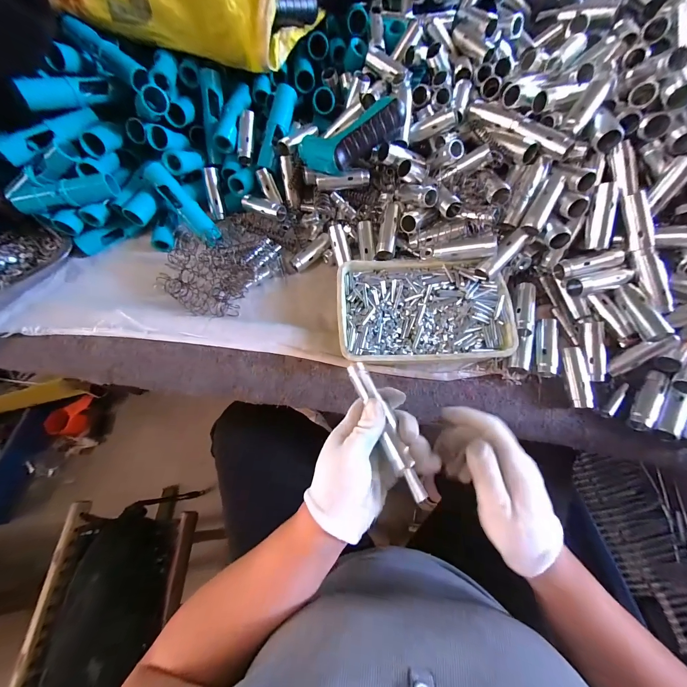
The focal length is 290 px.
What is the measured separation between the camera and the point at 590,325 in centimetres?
34.3

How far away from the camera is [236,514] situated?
492mm

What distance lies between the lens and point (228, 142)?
42.0 cm

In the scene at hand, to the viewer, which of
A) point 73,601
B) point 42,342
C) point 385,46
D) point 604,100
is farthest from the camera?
point 73,601

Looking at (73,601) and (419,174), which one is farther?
(73,601)

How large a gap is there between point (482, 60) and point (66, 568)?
42.35 inches

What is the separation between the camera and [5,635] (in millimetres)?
662

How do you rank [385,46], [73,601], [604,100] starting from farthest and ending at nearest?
[73,601], [385,46], [604,100]

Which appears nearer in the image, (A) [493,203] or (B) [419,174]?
(A) [493,203]

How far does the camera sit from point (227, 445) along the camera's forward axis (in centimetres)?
50.2

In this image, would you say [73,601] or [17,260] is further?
[73,601]

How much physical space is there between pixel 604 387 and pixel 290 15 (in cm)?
65.4

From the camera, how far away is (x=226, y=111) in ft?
1.385

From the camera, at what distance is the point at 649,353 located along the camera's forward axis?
32.9 cm

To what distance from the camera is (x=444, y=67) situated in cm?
40.7

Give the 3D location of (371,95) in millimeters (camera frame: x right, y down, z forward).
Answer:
(38, -342, 407)

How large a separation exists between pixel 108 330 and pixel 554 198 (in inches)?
22.12

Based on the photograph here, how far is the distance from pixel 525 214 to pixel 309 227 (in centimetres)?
28.3

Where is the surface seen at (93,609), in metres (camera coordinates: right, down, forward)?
(-0.418, 0.444, 0.492)

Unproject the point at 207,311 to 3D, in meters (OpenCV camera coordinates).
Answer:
(-0.179, -0.042, 0.388)

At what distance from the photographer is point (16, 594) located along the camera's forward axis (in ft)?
2.225

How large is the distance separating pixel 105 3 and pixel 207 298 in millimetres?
379

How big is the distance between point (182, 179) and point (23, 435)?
0.929 meters
